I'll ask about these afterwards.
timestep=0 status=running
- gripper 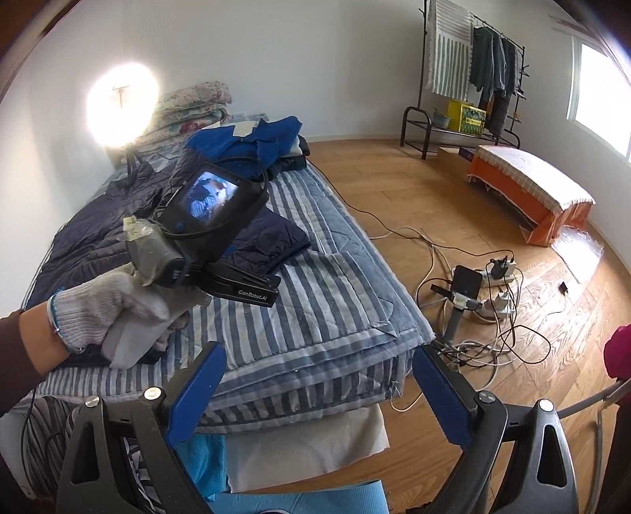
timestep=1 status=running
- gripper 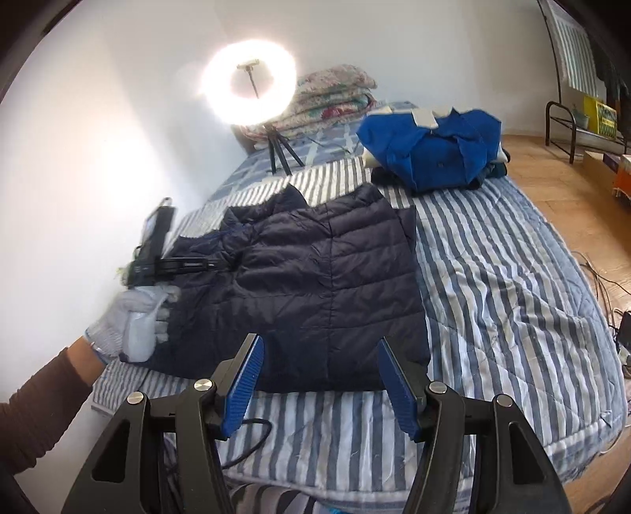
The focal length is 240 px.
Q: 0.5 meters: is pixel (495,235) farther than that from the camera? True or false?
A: false
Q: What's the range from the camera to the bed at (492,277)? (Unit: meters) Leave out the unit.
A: 0.244
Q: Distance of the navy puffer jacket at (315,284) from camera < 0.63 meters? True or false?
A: true
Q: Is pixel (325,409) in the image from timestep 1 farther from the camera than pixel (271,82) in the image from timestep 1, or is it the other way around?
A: pixel (271,82) in the image from timestep 1
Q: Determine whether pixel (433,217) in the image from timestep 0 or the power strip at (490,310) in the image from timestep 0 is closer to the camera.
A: power strip at (490,310) in the image from timestep 0
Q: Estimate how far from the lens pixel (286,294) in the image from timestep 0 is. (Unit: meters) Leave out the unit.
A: 0.316
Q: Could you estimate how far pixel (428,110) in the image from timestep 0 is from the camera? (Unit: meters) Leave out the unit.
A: 1.670
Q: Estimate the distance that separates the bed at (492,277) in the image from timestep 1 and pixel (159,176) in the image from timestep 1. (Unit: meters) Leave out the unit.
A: 0.967
